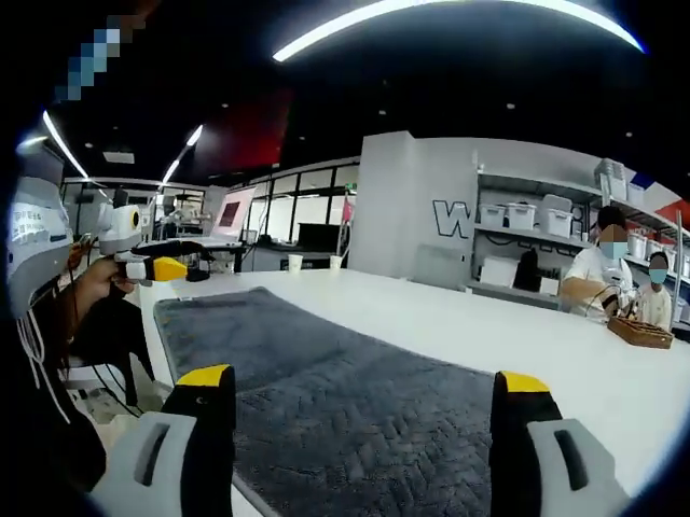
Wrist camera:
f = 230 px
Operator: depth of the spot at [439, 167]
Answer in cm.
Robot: About 270.1 centimetres from the camera.
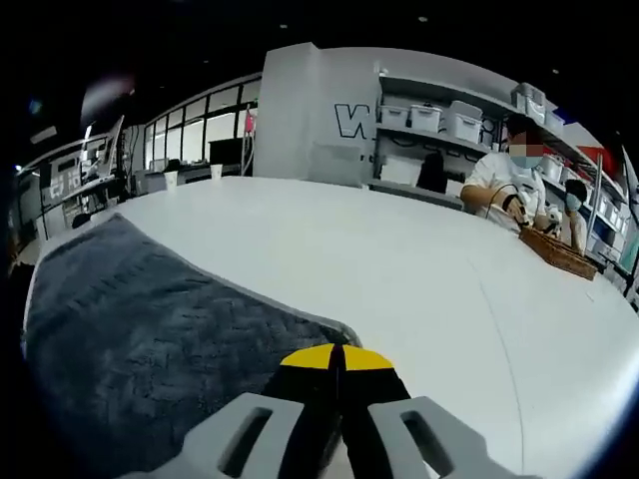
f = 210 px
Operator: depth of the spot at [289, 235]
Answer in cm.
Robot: About 34.7 centimetres from the camera.
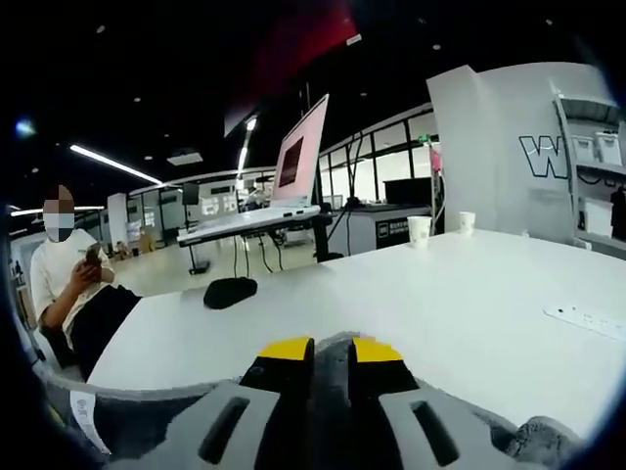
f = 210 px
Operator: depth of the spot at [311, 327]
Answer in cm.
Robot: About 23.5 centimetres from the camera.
